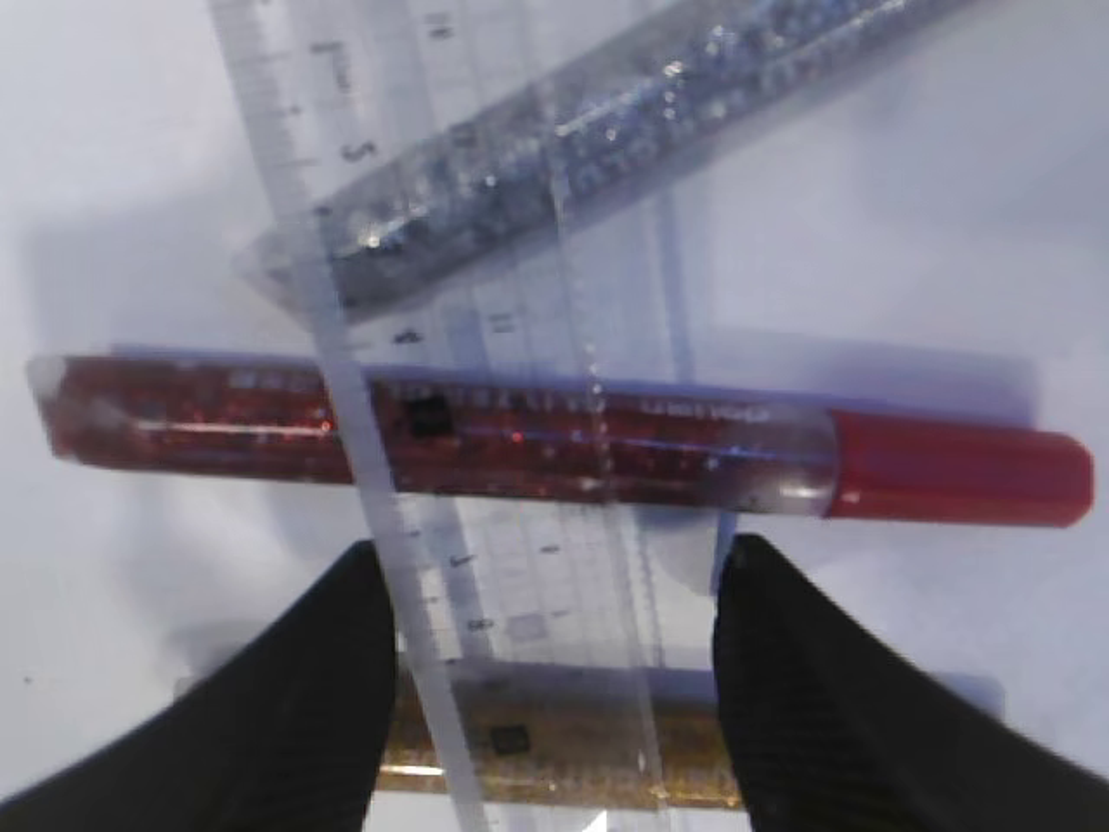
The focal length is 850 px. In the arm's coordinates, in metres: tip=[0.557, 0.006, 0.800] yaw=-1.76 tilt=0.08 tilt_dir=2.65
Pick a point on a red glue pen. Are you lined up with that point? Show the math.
Red glue pen: pixel (938, 470)
Where the gripper would land: (549, 560)
Offset right in the picture ~ 0.048 m
Offset up in the picture ~ 0.020 m
Picture right, in the arm's axes = (cos(yaw), sin(yaw)) = (cos(-1.76), sin(-1.76)) = (-0.188, -0.982)
Picture up, in the arm's axes = (-sin(yaw), cos(yaw)) = (0.982, -0.188)
Move = offset right * picture right + offset up * picture up = 0.048 * (-0.188, -0.982) + 0.020 * (0.982, -0.188) = (0.011, -0.051) m
Goal = tip + move = (0.557, 0.006) + (0.011, -0.051) = (0.568, -0.045) m
Distance to move = sqrt(0.011**2 + (-0.051)**2) = 0.052 m
Lined up (within 0.02 m)? 0.052 >= 0.02, so no
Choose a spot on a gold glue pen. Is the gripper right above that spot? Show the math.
Gold glue pen: pixel (538, 753)
Where the gripper would land: (549, 560)
Offset right in the picture ~ -0.001 m
Offset up in the picture ~ -0.028 m
Picture right, in the arm's axes = (cos(yaw), sin(yaw)) = (cos(-1.76), sin(-1.76)) = (-0.188, -0.982)
Picture up, in the arm's axes = (-sin(yaw), cos(yaw)) = (0.982, -0.188)
Move = offset right * picture right + offset up * picture up = -0.001 * (-0.188, -0.982) + (-0.028) * (0.982, -0.188) = (-0.027, 0.006) m
Goal = tip + move = (0.557, 0.006) + (-0.027, 0.006) = (0.530, 0.012) m
Distance to move = sqrt((-0.027)**2 + 0.006**2) = 0.028 m
Lined up (within 0.02 m)? 0.028 >= 0.02, so no
